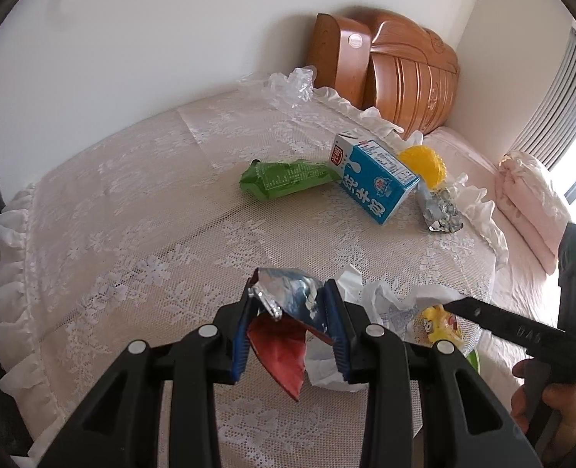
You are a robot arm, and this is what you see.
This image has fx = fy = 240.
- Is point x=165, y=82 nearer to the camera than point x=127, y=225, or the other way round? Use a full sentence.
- Of point x=127, y=225 and point x=165, y=82, the one in front from the camera's view is point x=127, y=225.
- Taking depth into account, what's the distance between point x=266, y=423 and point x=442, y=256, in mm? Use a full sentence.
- The real-world distance between point x=266, y=423 and point x=442, y=256 is approximately 272 mm.
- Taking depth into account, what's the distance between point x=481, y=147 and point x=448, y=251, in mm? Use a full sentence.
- The real-world distance between point x=481, y=147 and point x=448, y=251 is approximately 1727 mm.
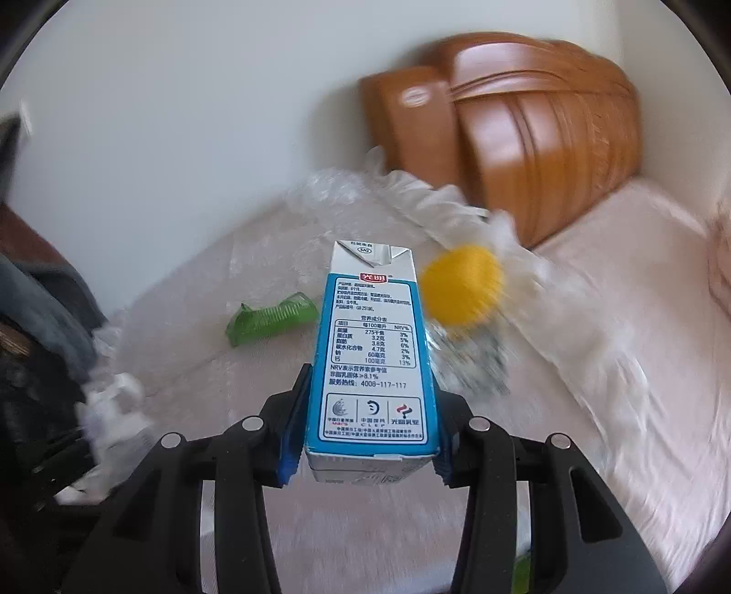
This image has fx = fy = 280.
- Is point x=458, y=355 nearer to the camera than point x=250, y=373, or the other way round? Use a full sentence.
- Of point x=250, y=373 and point x=458, y=355, the one in front from the camera's view is point x=458, y=355.
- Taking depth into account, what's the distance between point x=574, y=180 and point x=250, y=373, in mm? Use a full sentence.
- The real-world distance between point x=574, y=180 and point x=250, y=373 is approximately 902 mm.
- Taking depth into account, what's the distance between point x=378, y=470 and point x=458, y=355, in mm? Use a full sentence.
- The real-world distance between point x=378, y=470 and point x=458, y=355 is approximately 177 mm.
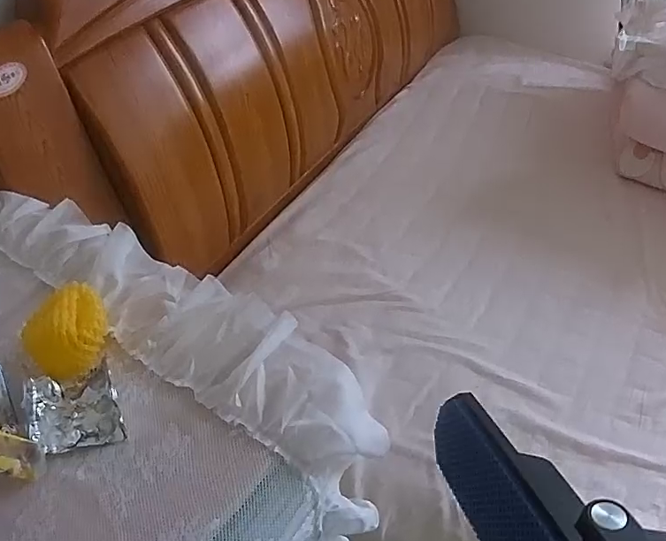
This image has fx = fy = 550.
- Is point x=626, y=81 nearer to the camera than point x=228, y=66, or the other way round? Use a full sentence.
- Of point x=228, y=66 and point x=626, y=81, the one in front from the camera's view is point x=228, y=66.
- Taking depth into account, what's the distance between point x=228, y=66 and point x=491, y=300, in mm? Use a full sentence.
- The real-world distance between point x=228, y=66 and point x=491, y=300 is approximately 564 mm.
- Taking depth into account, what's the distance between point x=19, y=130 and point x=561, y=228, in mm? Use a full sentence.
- The real-world distance between point x=19, y=130 and point x=561, y=228 is approximately 928 mm.
